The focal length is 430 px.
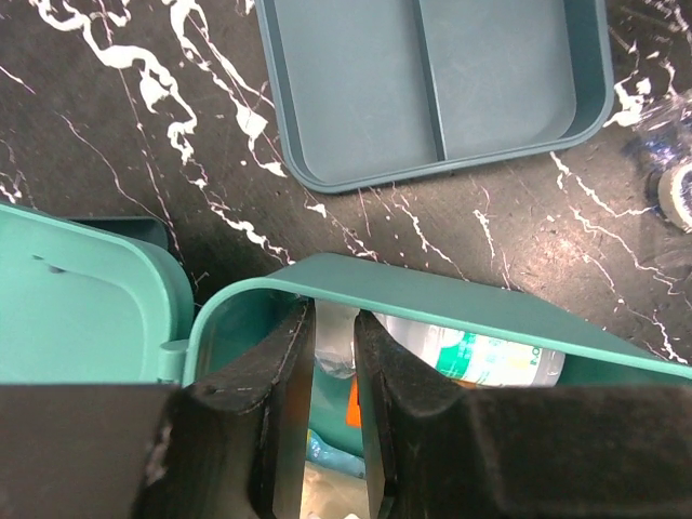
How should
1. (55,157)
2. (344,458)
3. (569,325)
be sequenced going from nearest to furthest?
(569,325), (344,458), (55,157)

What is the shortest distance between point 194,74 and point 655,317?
0.288m

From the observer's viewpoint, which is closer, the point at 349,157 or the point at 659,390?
the point at 659,390

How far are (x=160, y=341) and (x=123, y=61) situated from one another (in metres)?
0.183

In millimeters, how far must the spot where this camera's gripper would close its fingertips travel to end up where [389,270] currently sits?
67

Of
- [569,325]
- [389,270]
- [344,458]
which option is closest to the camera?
[569,325]

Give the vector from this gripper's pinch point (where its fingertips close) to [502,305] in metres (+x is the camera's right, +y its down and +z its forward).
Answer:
(0.068, -0.002, 0.021)

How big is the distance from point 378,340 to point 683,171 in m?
0.196

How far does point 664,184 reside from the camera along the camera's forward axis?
211 millimetres

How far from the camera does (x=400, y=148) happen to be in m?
0.229

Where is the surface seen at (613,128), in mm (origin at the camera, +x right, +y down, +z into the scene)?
(143, -70, 217)

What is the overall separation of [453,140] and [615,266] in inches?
4.35

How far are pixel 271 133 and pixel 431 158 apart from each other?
3.52 inches

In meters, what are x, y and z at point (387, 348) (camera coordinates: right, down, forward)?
(0.012, 0.021, 0.102)

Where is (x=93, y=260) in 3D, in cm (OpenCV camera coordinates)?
(-9.0, -0.1, 15.4)

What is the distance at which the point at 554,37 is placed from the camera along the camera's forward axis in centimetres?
21.3

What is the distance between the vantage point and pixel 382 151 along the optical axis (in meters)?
0.230

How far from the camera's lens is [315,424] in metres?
0.247

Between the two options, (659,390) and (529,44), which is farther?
(529,44)

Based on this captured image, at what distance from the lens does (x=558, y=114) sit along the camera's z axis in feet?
0.712

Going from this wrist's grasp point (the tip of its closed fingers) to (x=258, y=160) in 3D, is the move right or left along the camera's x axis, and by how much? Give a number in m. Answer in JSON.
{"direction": "left", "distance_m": 0.043}

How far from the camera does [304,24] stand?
227mm

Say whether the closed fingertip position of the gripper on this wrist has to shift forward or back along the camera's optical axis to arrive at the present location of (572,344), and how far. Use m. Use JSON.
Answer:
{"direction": "back", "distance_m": 0.029}

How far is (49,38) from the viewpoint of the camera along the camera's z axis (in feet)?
0.805

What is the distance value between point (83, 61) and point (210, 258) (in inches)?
5.39

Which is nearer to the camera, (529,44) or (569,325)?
(569,325)

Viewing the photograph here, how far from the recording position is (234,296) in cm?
13.5
